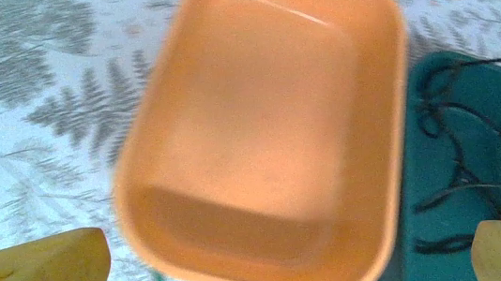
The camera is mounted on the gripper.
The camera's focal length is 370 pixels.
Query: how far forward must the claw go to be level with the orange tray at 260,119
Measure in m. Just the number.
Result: 0.186
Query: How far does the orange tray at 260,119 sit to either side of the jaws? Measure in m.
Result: left: 0.020
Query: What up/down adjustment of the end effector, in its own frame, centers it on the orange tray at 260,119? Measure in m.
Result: down: 0.060
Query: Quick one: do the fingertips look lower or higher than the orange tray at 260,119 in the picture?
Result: lower
